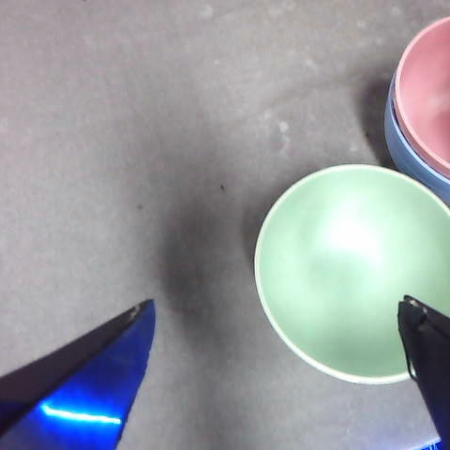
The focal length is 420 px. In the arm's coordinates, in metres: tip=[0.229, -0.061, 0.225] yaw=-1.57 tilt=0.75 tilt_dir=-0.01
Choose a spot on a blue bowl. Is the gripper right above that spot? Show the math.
Blue bowl: at (409, 163)
Spot straight below the gripper: (275, 368)
Offset right in the picture ≈ 0.101 m
Offset up in the picture ≈ 0.142 m
Picture right, in the arm's axes = (cos(yaw), sin(yaw)) = (cos(-1.57), sin(-1.57)) = (0.001, -1.000)
Picture up, in the arm's axes = (-sin(yaw), cos(yaw)) = (1.000, 0.001)
Move = offset right * picture right + offset up * picture up = 0.101 * (0.001, -1.000) + 0.142 * (1.000, 0.001) = (0.142, -0.101) m
Target = tip + move = (0.229, -0.061) + (0.142, -0.101) = (0.371, -0.162) m
Length of the move = sqrt(0.142^2 + (-0.101)^2) = 0.174 m
Lined up (within 0.02 m)? 0.174 >= 0.02, so no
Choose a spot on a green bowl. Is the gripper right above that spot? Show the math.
Green bowl: at (357, 238)
Spot straight below the gripper: (275, 368)
Offset right in the picture ≈ 0.071 m
Offset up in the picture ≈ 0.105 m
Picture right, in the arm's axes = (cos(yaw), sin(yaw)) = (cos(-1.57), sin(-1.57)) = (0.001, -1.000)
Picture up, in the arm's axes = (-sin(yaw), cos(yaw)) = (1.000, 0.001)
Move = offset right * picture right + offset up * picture up = 0.071 * (0.001, -1.000) + 0.105 * (1.000, 0.001) = (0.105, -0.071) m
Target = tip + move = (0.229, -0.061) + (0.105, -0.071) = (0.334, -0.132) m
Length of the move = sqrt(0.105^2 + (-0.071)^2) = 0.127 m
Lined up (within 0.02 m)? 0.127 >= 0.02, so no
